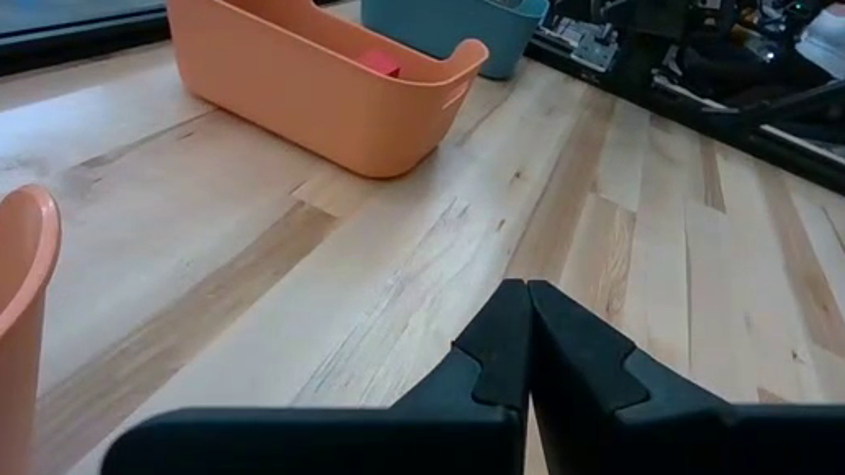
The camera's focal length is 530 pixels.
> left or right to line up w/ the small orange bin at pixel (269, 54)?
Left.
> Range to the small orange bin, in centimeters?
Approximately 29.1 centimetres.
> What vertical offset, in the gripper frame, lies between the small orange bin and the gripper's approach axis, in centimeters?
Up 4.0 centimetres.
